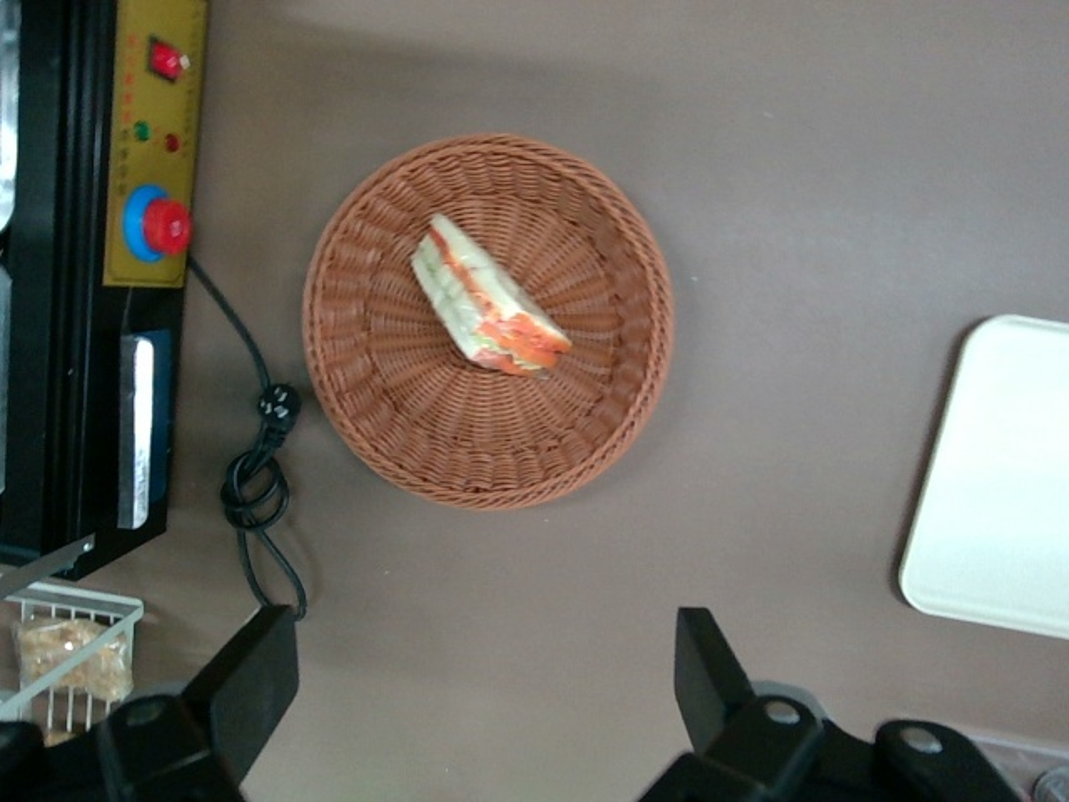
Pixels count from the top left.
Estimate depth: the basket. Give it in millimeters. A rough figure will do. 548
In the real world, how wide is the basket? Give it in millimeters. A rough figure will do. 291
